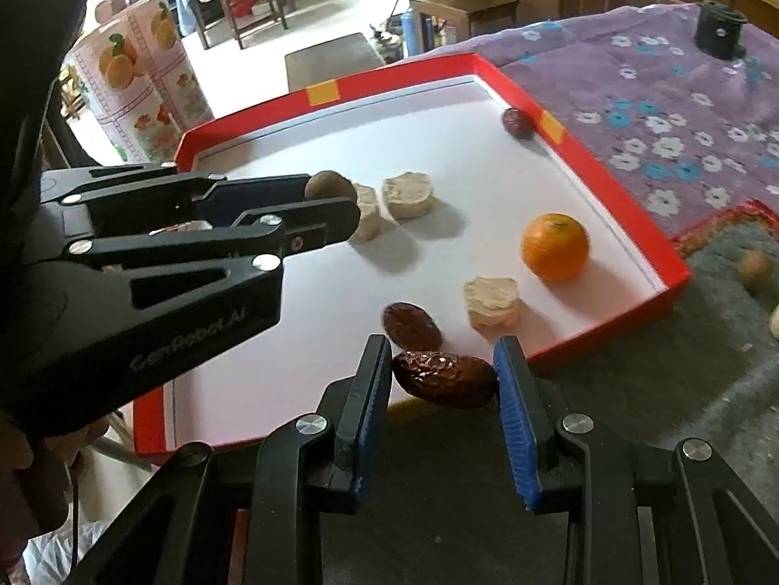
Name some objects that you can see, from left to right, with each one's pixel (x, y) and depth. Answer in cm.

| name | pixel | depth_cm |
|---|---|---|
| beige food chunk | [408, 195] | 22.1 |
| beige food chunk | [489, 301] | 17.5 |
| red white tray | [495, 160] | 26.0 |
| black plastic container | [717, 34] | 34.9 |

